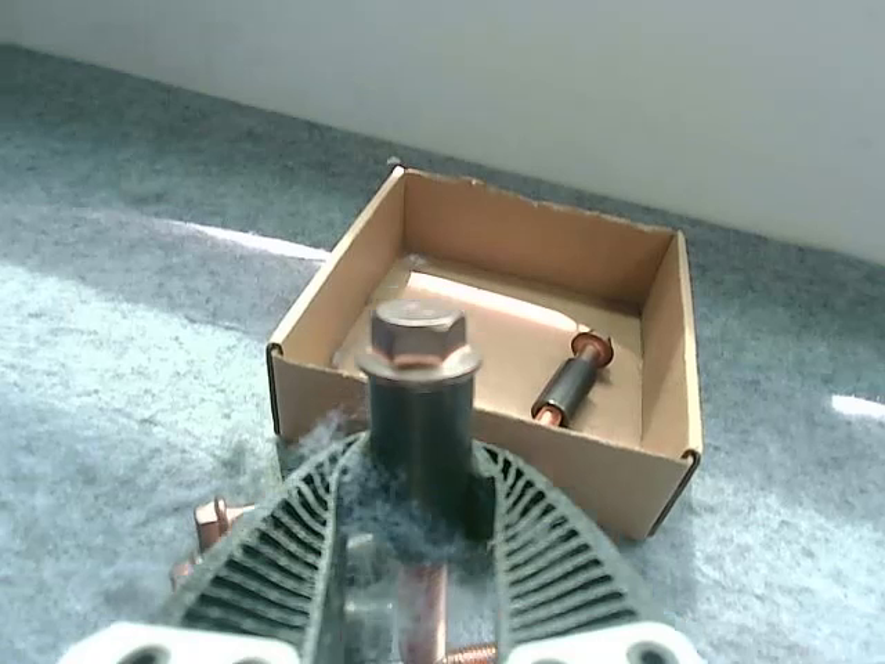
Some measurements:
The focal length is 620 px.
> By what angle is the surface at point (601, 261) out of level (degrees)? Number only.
88
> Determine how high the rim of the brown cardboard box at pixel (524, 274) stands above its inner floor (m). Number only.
0.050
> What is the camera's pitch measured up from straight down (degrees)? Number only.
50
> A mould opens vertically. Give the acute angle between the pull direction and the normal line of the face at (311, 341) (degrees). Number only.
88
